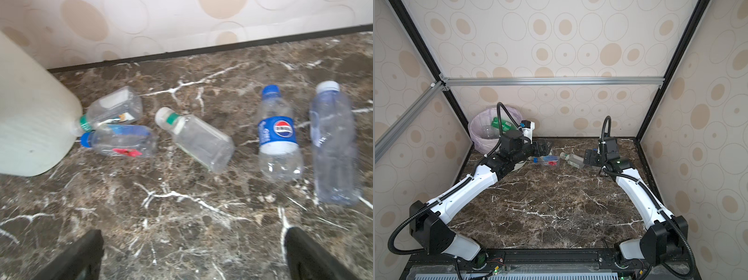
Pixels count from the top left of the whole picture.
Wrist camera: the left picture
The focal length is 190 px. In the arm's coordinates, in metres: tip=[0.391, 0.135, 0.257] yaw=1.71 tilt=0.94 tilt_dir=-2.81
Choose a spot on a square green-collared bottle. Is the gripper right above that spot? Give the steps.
Square green-collared bottle: pixel (195, 138)
Going straight down, the gripper lands at: (228, 231)
Error right in the image ≈ -0.038 m
Error up in the image ≈ 0.131 m
Image right, in the arm's axes = (cos(yaw), sin(yaw)) = (cos(1.71), sin(1.71)) = (-0.139, 0.990)
Image up, in the arm's axes = (-sin(yaw), cos(yaw)) = (-0.990, -0.139)
Move = error right · image right + error up · image up = -0.038 · (-0.139, 0.990) + 0.131 · (-0.990, -0.139) = (-0.124, -0.056) m
New position = tip + move = (0.391, 0.135) + (-0.124, -0.056) = (0.267, 0.079) m
Length of the move = √((-0.124)² + (-0.056)²) = 0.136 m
Lined up (within 0.02 m)? 0.136 ≥ 0.02, so no
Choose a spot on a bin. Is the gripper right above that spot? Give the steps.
Bin: pixel (5, 127)
Going straight down, the gripper lands at: (228, 231)
Error right in the image ≈ -0.347 m
Error up in the image ≈ 0.148 m
Image right, in the arm's axes = (cos(yaw), sin(yaw)) = (cos(1.71), sin(1.71)) = (-0.139, 0.990)
Image up, in the arm's axes = (-sin(yaw), cos(yaw)) = (-0.990, -0.139)
Move = error right · image right + error up · image up = -0.347 · (-0.139, 0.990) + 0.148 · (-0.990, -0.139) = (-0.098, -0.364) m
New position = tip + move = (0.391, 0.135) + (-0.098, -0.364) = (0.293, -0.229) m
Length of the move = √((-0.098)² + (-0.364)²) = 0.377 m
Lined up (within 0.02 m)? 0.377 ≥ 0.02, so no
